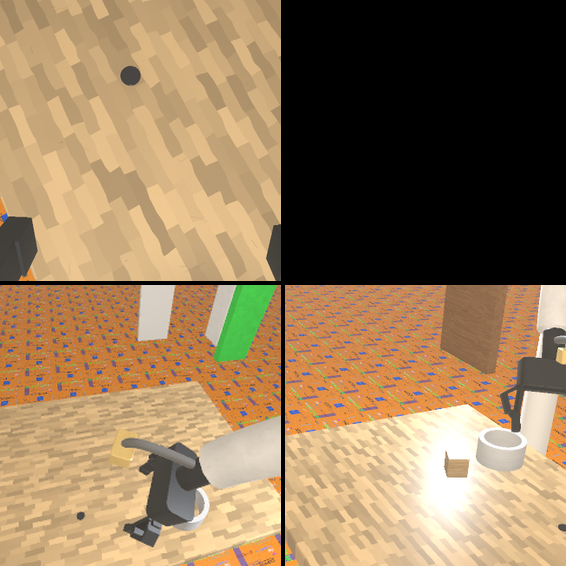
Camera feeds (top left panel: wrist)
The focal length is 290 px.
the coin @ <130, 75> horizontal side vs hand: left
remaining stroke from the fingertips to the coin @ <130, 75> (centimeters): 15.8
